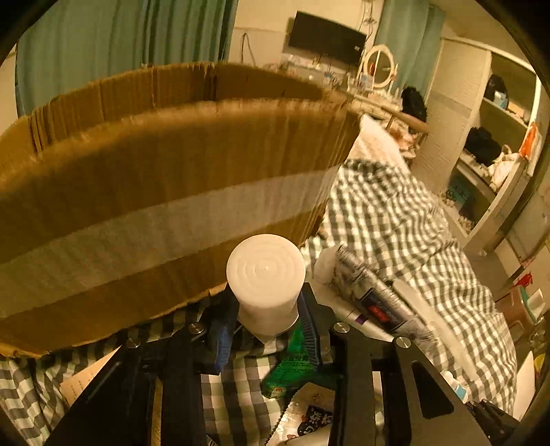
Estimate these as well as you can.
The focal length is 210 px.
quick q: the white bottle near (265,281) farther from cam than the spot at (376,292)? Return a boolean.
false

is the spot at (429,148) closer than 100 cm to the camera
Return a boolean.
false

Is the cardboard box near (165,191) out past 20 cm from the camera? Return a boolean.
false

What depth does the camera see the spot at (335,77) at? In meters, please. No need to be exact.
around 1.75 m

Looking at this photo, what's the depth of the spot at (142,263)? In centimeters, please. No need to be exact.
around 8 cm

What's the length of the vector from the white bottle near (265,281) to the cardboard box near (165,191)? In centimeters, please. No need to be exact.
around 6 cm

